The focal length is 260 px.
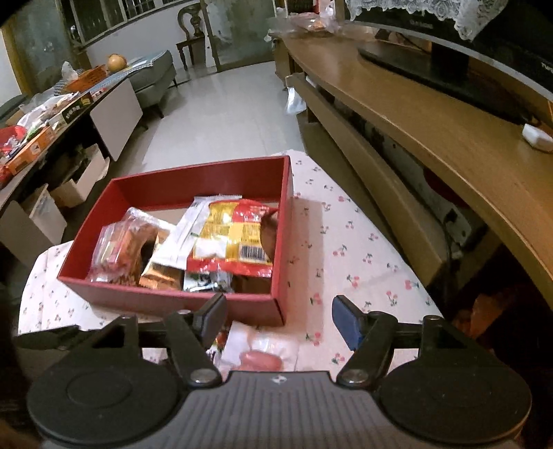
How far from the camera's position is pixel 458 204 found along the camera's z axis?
0.241m

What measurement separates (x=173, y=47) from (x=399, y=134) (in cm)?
368.2

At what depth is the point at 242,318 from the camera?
9.25 inches

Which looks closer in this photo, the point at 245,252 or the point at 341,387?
the point at 341,387

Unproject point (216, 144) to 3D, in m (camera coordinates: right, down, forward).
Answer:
(-0.275, -0.427, 1.067)

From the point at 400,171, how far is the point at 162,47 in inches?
146.61

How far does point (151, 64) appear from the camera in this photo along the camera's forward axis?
114.7 cm

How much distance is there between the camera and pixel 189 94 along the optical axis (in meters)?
1.701

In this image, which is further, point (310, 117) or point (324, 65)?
point (310, 117)

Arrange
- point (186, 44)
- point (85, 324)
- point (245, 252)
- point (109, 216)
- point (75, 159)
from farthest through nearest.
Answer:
point (186, 44) > point (75, 159) > point (109, 216) > point (85, 324) > point (245, 252)

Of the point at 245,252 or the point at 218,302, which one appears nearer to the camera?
the point at 218,302

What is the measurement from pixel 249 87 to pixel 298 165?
150.1cm

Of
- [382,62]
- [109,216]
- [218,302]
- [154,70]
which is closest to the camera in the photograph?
[218,302]

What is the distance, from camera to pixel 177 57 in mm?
2560

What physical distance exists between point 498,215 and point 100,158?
117.2cm

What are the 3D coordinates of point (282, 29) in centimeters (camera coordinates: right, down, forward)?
(1.9, -93.7, 86.4)

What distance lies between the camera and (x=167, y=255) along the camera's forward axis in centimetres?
26.7

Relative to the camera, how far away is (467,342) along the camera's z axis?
2.40 inches

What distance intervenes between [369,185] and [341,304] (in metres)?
0.277

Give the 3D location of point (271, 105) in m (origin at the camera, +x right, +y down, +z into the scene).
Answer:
(-0.037, -0.735, 1.266)

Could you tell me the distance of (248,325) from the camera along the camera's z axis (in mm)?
242

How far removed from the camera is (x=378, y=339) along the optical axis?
0.244ft

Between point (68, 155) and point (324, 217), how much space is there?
3.324ft
